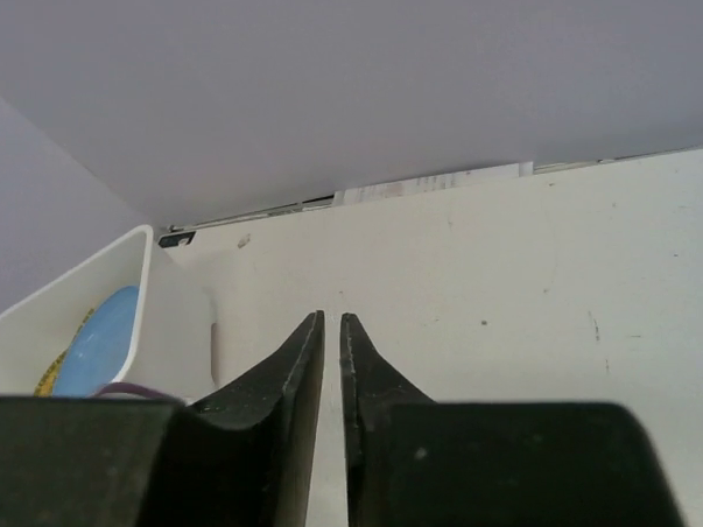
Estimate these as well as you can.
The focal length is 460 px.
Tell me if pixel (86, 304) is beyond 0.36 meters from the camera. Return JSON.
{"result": true}
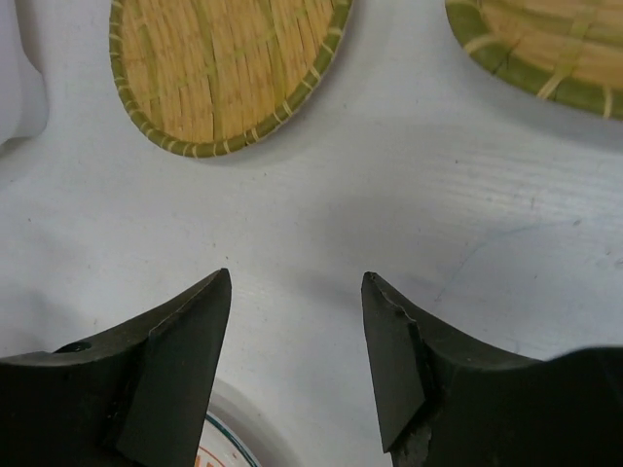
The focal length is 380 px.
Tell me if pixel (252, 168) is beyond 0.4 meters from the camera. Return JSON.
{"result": false}
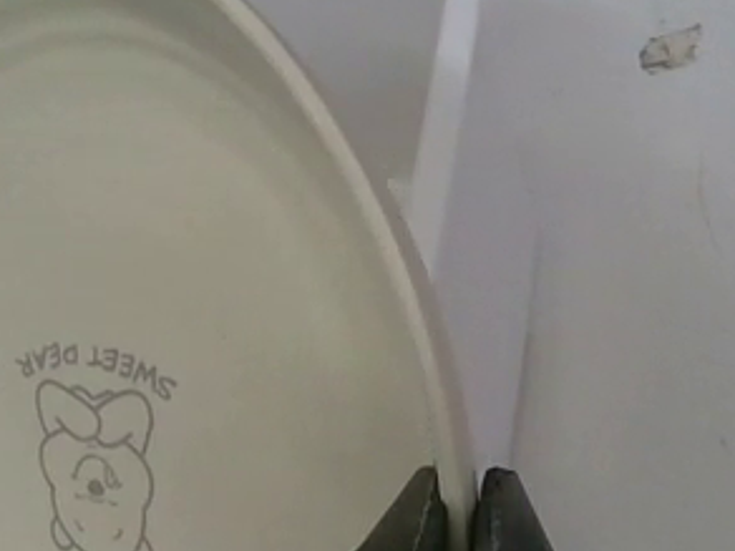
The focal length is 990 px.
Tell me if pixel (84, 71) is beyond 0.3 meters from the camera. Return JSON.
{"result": false}
